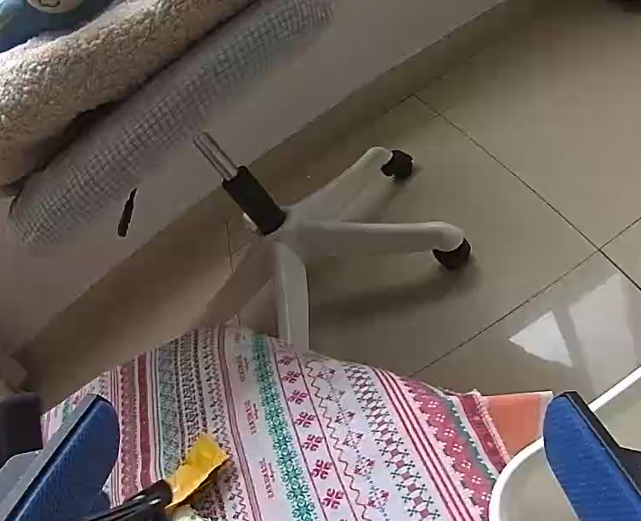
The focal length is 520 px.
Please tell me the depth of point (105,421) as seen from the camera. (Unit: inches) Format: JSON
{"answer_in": 4.0}
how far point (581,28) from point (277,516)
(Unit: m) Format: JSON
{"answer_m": 1.231}
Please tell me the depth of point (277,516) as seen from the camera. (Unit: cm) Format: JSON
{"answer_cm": 37.2}
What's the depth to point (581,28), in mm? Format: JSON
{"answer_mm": 1071}
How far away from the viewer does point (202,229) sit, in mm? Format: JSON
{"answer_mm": 1369}
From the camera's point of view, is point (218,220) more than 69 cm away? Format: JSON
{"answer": true}
